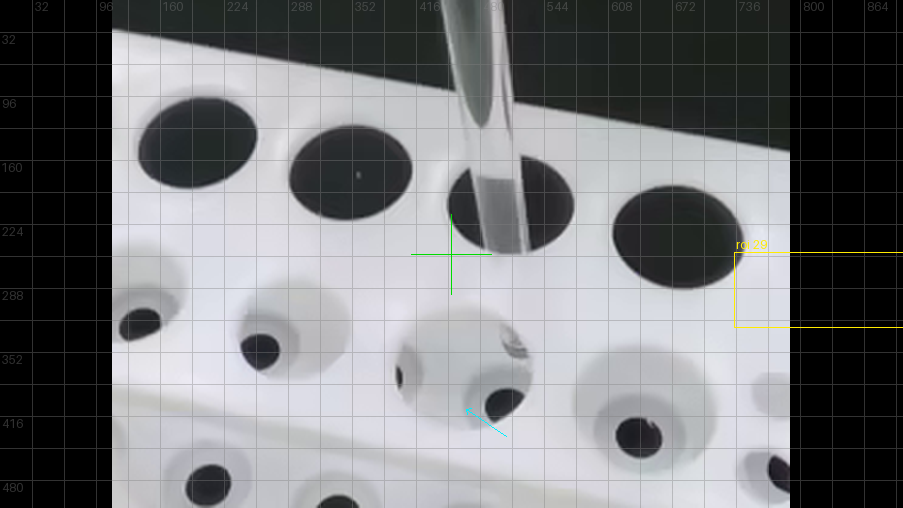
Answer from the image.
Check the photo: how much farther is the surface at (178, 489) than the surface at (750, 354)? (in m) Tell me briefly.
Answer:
The gap is 0.082 m.
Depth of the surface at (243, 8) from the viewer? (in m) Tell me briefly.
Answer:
0.394 m, roughly.
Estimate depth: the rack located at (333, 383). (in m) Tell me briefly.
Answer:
About 0.239 m from the camera.
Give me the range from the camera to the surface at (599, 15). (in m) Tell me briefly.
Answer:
About 0.389 m from the camera.
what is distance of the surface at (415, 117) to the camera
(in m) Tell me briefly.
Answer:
Close to 0.265 m.
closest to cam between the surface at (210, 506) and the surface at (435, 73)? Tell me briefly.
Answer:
Going with the surface at (210, 506).
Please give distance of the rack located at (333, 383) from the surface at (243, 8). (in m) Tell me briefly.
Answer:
That's roughly 0.182 m.
